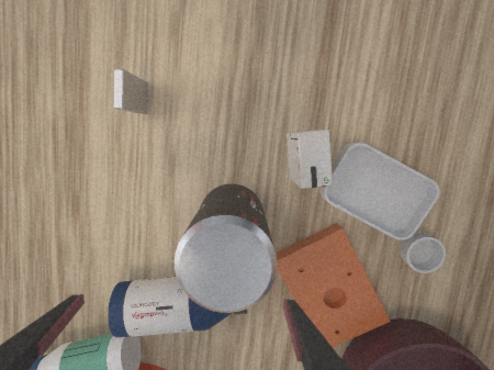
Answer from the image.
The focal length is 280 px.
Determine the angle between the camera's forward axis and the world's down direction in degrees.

10 degrees.

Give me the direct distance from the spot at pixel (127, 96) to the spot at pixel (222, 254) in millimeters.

151 millimetres.

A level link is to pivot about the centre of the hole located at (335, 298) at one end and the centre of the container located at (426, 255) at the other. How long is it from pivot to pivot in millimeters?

99 millimetres.

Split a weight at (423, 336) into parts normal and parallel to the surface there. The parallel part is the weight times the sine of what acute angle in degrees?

87 degrees.

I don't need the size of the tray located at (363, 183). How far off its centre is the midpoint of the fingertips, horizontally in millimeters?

165 millimetres.

